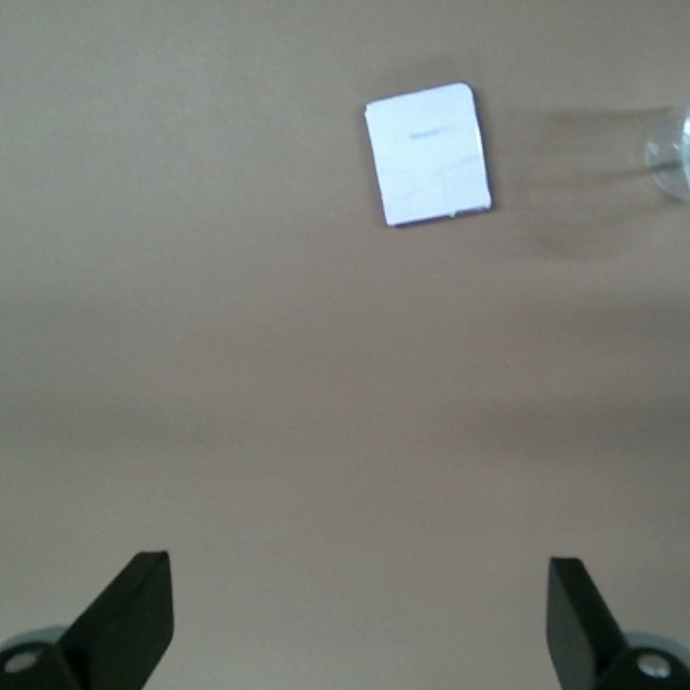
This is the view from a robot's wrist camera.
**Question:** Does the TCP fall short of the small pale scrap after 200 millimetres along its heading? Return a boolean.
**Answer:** true

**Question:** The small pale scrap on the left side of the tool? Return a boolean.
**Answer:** false

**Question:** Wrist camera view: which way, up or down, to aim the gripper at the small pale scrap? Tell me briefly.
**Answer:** Direction: up.

